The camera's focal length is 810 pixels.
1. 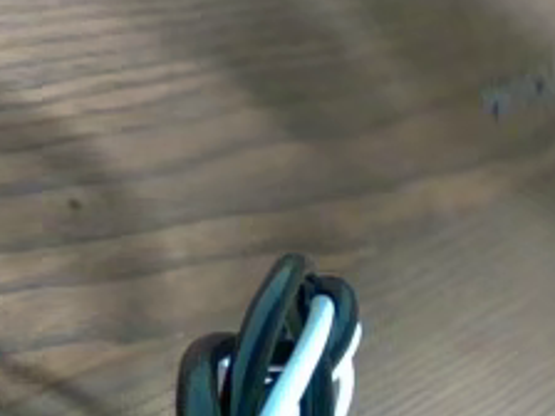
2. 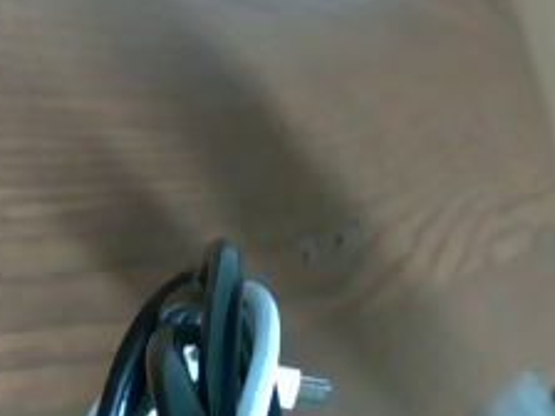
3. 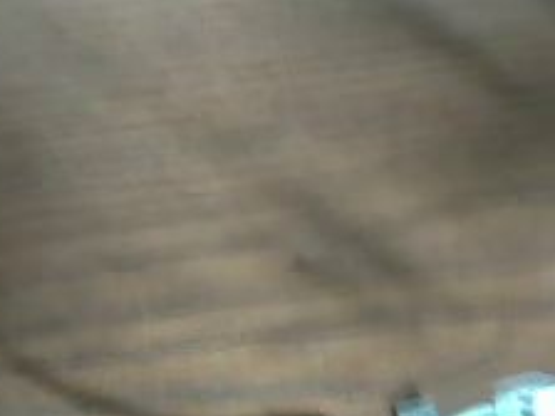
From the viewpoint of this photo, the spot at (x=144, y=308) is 23.8 centimetres away.
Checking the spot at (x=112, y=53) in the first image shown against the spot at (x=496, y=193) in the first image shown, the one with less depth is the spot at (x=112, y=53) in the first image shown.
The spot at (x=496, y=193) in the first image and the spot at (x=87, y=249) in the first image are 19.5 centimetres apart.
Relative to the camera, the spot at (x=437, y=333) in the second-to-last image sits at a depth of 55.9 centimetres.
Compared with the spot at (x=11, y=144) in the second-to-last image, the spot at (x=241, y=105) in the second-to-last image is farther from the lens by 13.8 centimetres.
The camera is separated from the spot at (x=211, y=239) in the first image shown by 27.4 centimetres.
